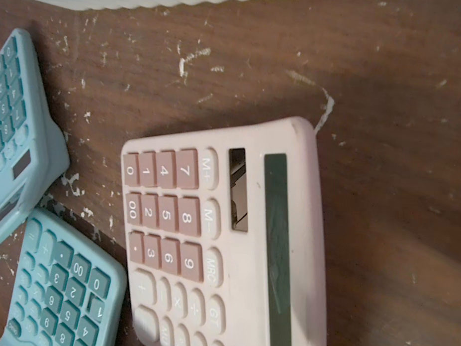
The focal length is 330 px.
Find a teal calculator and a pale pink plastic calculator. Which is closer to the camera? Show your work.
Teal calculator: pixel (22, 158), depth ≈ 24.0 cm
Pale pink plastic calculator: pixel (221, 191), depth ≈ 14.8 cm
Comparison: 14.8 < 24.0
Closer: pale pink plastic calculator
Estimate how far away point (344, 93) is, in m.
0.140
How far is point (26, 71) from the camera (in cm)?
24.2
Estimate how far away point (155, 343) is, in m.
0.197
